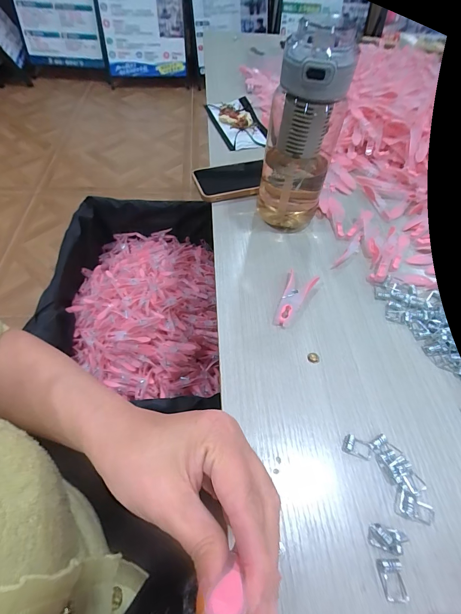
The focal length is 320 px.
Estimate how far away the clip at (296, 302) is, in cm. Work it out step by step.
Edges: (293, 271), (275, 325)
Real size ≈ 6.4 cm
Size in the image = √((293 - 275)² + (325 - 271)²) = 57 px
Depth = focal length · real size / size in the image = 320 · 6.4 / 57 = 35.9 cm
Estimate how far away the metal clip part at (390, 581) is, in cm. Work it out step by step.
Edges: (387, 559), (397, 603)
Real size ≈ 3.2 cm
Size in the image = √((397 - 387)² + (603 - 559)²) = 45 px
Depth = focal length · real size / size in the image = 320 · 3.2 / 45 = 22.8 cm
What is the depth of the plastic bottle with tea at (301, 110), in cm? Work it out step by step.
Edges: (330, 15), (281, 229)
Real size ≈ 25.5 cm
Size in the image = √((330 - 281)² + (229 - 15)²) = 220 px
Depth = focal length · real size / size in the image = 320 · 25.5 / 220 = 37.1 cm
